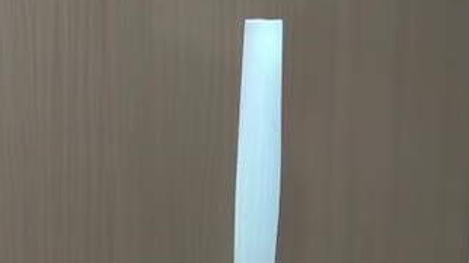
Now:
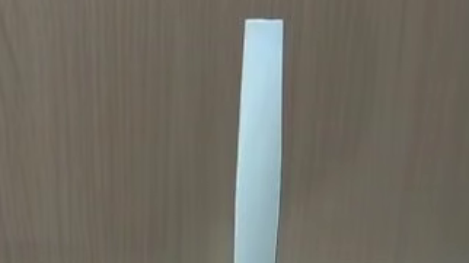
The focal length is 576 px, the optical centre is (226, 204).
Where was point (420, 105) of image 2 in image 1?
[353, 235]
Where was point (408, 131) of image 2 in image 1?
[344, 259]
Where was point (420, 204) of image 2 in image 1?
out of view
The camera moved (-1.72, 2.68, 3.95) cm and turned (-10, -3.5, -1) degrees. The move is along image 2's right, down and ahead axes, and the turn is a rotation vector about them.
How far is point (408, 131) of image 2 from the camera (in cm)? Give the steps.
In image 1: (344, 259)
Lens distortion: small
With the camera's turn undone = (344, 259) rotated by (10, 3.5, 1) degrees = (381, 161)
Parallax in y = 161 - 131 = 30 px
Pixels from centre = 161 - 204 = -43 px
Depth = (focal length · move down - pixels from centre · move ahead) / parallax = (576 · 2.68 - (-43) · 3.95) / 30 = (1543.68 - (-169.85)) / 30 = 1713.53 / 30 = 57.1 cm
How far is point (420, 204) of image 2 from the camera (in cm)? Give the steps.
In image 1: out of view, so can't triangulate
Depth ≈ 61.4 cm
